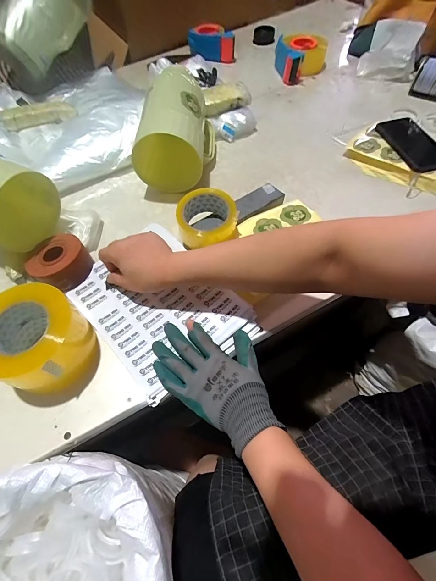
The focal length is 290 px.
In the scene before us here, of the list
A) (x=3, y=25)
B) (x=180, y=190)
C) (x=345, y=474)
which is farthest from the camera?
(x=3, y=25)

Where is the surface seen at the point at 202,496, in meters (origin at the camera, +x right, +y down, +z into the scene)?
(-0.021, 0.277, 0.364)

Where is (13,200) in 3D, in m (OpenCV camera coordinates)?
(-0.389, -0.169, 0.536)

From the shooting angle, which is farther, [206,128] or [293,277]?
[206,128]

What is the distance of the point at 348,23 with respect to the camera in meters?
1.05

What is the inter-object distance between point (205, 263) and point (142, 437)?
0.55 meters

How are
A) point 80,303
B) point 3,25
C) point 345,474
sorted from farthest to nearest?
1. point 3,25
2. point 80,303
3. point 345,474

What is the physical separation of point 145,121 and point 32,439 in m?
0.57

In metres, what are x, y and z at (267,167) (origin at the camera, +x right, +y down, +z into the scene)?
(0.107, -0.268, 0.664)

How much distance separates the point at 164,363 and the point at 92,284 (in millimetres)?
206

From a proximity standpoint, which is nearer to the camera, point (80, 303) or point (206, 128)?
point (80, 303)

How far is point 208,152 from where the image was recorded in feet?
2.18

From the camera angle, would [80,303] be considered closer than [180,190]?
Yes

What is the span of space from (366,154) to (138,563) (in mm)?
792

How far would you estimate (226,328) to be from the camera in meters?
0.45

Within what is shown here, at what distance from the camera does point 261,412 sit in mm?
339

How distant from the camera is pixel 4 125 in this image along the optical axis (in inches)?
26.88

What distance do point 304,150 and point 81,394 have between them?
68.4cm

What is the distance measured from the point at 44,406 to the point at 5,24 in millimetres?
971

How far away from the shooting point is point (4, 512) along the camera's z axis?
0.890 ft

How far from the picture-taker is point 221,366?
389 millimetres

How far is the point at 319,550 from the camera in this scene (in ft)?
0.72

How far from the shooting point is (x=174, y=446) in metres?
0.72
